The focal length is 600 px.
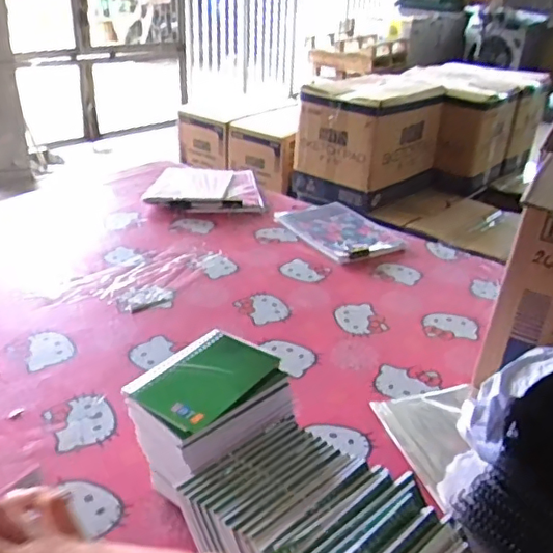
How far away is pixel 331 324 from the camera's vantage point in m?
0.857

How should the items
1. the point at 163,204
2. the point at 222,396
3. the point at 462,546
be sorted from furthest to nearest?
the point at 163,204, the point at 222,396, the point at 462,546

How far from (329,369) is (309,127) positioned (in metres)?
1.479

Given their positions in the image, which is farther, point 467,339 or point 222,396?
point 467,339

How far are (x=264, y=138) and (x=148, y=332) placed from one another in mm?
1670

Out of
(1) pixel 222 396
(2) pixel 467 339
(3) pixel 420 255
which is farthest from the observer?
(3) pixel 420 255

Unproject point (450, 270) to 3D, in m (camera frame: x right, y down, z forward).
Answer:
(0.298, -0.011, 1.030)

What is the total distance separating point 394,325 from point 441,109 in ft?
5.084

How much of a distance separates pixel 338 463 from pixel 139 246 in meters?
0.619

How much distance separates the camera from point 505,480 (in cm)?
56.1

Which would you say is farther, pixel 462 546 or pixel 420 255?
pixel 420 255

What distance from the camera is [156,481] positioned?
56.4cm

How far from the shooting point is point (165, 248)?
1.044m

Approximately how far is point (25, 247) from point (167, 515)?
2.078ft

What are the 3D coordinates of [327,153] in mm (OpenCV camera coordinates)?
(177, -431, 2103)

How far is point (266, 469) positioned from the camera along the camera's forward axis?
0.532m

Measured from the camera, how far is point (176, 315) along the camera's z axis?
85.6 centimetres

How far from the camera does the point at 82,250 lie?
1007 millimetres

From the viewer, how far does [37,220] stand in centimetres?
113.9

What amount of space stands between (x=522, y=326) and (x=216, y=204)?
68.8cm

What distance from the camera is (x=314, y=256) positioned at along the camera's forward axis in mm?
1039

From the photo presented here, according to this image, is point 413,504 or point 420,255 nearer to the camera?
point 413,504

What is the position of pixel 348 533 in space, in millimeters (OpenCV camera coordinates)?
(57, 205, 481)
